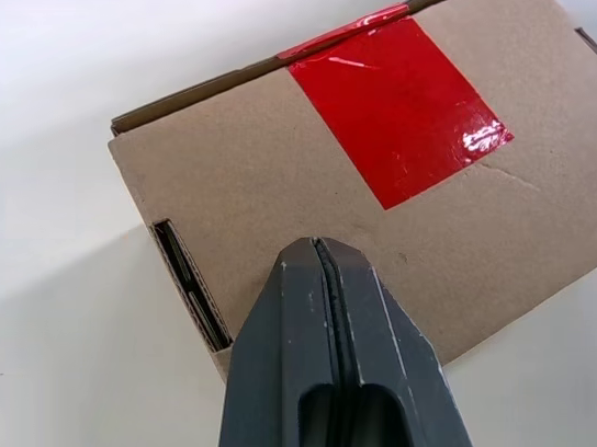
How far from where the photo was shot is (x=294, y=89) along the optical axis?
11.7 centimetres

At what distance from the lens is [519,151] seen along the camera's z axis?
0.117 m

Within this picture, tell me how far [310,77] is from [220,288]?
0.062 m

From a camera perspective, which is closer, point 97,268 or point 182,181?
point 182,181

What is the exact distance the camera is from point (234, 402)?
58mm

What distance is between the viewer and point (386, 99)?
11.9 centimetres

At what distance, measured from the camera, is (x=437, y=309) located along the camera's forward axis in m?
0.101

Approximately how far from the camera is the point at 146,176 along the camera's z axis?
0.105 metres

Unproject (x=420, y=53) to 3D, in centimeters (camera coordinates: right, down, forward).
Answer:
(3.5, -4.9, 12.5)

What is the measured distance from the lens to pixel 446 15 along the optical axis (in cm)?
13.0

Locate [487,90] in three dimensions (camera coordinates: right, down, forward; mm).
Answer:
(53, -38, 123)

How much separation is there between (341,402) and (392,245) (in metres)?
0.052

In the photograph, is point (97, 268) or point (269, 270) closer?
point (269, 270)

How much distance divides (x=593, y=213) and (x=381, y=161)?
55 mm

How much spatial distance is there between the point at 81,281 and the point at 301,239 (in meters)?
0.089

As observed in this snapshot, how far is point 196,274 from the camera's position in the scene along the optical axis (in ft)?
0.328

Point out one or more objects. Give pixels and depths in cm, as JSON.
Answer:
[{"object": "red tape", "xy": [396, 106], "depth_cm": 11.8}]
